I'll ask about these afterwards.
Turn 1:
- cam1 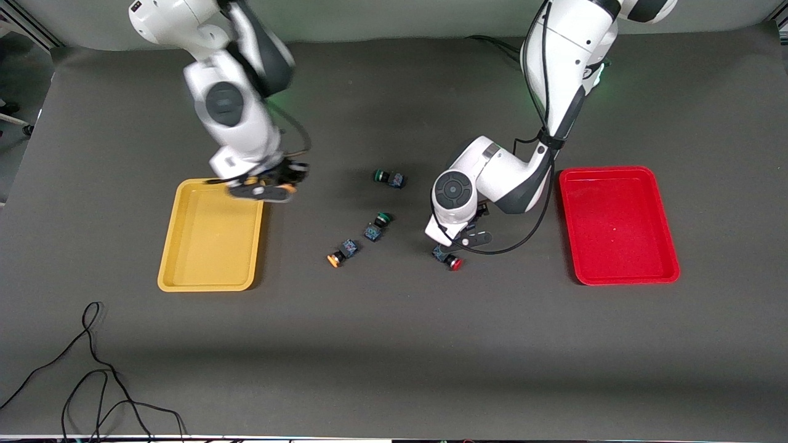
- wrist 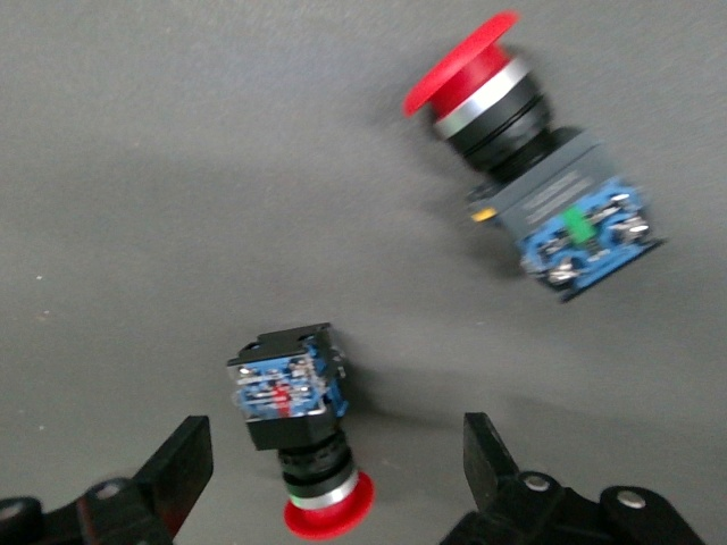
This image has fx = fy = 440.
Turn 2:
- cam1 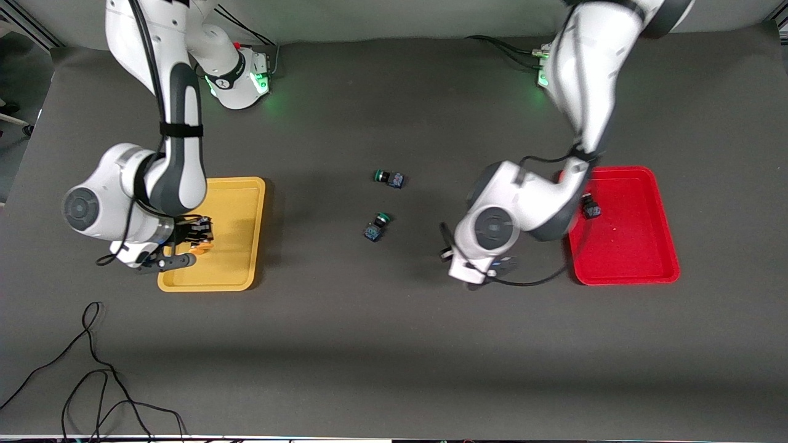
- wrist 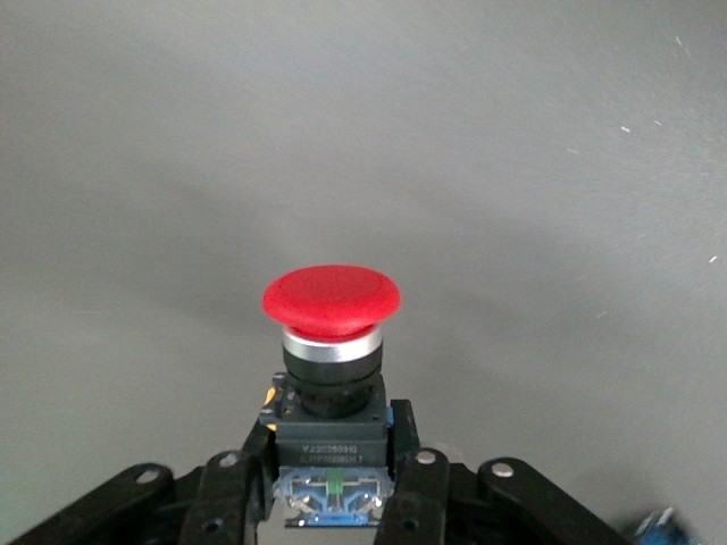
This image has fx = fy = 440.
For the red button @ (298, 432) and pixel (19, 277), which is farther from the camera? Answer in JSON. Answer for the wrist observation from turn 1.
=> {"result": "pixel (19, 277)"}
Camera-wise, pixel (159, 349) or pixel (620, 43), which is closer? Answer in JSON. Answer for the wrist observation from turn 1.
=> {"result": "pixel (620, 43)"}
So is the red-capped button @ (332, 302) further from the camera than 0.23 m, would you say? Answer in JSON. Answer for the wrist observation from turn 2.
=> {"result": false}
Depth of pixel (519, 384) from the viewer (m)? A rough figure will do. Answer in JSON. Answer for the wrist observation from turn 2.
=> {"result_m": 0.26}
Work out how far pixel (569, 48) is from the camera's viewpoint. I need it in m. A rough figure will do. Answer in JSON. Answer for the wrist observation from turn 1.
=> {"result_m": 0.13}
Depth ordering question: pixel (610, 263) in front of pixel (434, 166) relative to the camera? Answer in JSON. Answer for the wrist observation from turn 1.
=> {"result": true}
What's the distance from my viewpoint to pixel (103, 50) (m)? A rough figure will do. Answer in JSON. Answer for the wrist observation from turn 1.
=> {"result_m": 0.16}
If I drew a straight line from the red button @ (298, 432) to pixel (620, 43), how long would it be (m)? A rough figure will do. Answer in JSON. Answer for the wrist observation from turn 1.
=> {"result_m": 0.17}
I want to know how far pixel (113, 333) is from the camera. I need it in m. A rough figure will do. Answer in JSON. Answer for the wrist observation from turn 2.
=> {"result_m": 0.27}
